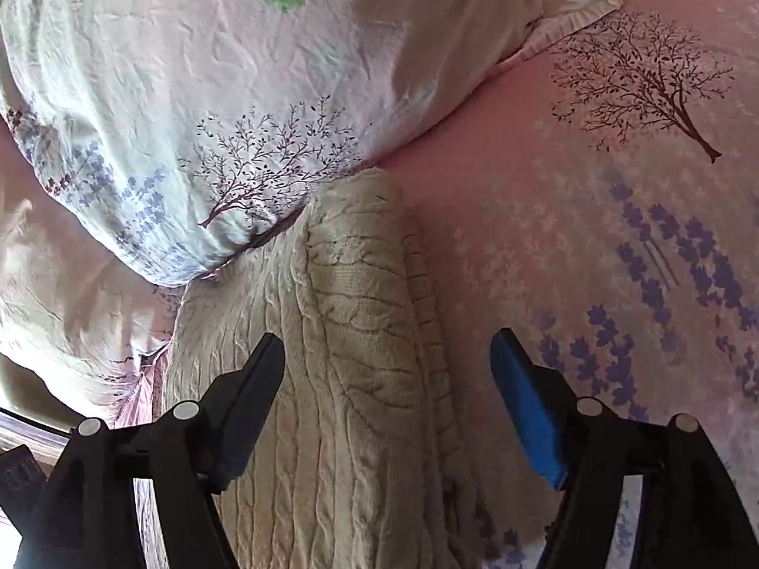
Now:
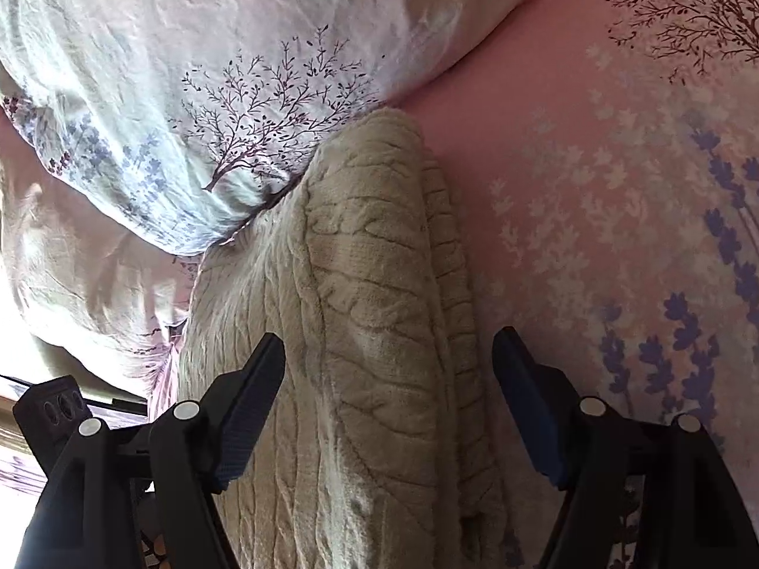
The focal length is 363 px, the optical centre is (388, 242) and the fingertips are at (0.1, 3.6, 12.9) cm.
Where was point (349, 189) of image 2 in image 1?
[348, 230]
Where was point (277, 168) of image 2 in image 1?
[268, 211]
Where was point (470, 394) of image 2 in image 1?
[442, 389]
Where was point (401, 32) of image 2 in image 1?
[387, 105]
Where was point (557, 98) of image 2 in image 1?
[507, 162]
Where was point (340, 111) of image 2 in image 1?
[330, 167]
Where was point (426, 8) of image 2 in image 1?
[409, 86]
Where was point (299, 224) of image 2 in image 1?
[302, 257]
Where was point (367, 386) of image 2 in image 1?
[367, 375]
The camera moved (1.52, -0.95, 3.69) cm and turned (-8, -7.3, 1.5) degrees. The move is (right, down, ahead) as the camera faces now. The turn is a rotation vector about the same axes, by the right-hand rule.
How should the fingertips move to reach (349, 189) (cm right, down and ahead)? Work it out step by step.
Match in image 1: (348, 230)
Lens distortion: small
Corrected for the turn = (348, 230) rotated by (8, 7.3, -1.5) degrees = (393, 179)
Shift in x = 393 - 349 = 44 px
Pixels from centre = 393 - 388 = 5 px
Depth = (focal length × move right - pixels from centre × move ahead) / shift = (363 × 1.52 - 5 × 3.69) / 44 = (551.76 - 18.45) / 44 = 533.31 / 44 = 12.1 cm
Right of the camera = (x - centre x) × depth / focal length = (349 - 388) × 12.1 / 363 = -1.3 cm
Down from the camera = (y - centre y) × depth / focal length = (189 - 242) × 12.1 / 363 = -1.8 cm
From the fingertips = (right, down, depth) - fingertips = (-1.3, -1.8, 12.1) - (0.1, 3.6, 12.9) = (-1.4, -5.4, -0.8) cm
Between the fingers? no
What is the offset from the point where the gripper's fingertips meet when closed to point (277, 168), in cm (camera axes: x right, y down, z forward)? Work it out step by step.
Match in image 1: (268, 211)
Lens distortion: small
Corrected for the turn = (268, 211) rotated by (8, 7.3, -1.5) degrees = (314, 163)
Shift in x = 314 - 277 = 37 px
Pixels from centre = 314 - 388 = -74 px
Depth = (focal length × move right - pixels from centre × move ahead) / shift = (363 × 1.52 - (-74) × 3.69) / 37 = (551.76 - (-273.06)) / 37 = 824.82 / 37 = 22.3 cm
Right of the camera ≈ -7.1 cm
Down from the camera ≈ -4.8 cm
From the fingertips = (right, down, depth) - fingertips = (-7.1, -4.8, 22.3) - (0.1, 3.6, 12.9) = (-7.2, -8.4, 9.4) cm
Between the fingers? no
